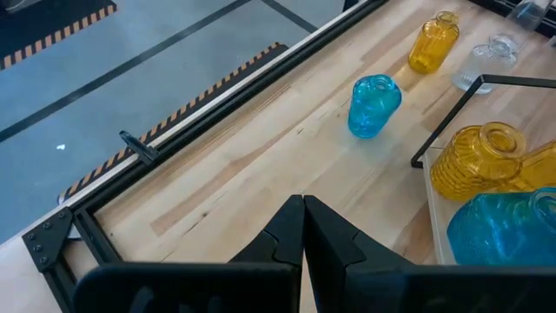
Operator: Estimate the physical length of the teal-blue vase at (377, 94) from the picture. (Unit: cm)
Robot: 9.5 cm end to end.
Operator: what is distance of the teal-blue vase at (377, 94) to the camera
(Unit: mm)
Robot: It's roughly 388 mm from the lens.
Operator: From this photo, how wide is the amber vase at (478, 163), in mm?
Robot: roughly 70 mm
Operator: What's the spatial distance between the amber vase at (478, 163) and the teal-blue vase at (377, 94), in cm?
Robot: Best guess: 15.2 cm.
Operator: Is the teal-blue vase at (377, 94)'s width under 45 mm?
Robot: nope
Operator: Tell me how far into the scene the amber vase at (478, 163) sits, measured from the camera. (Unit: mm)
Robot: 295 mm.
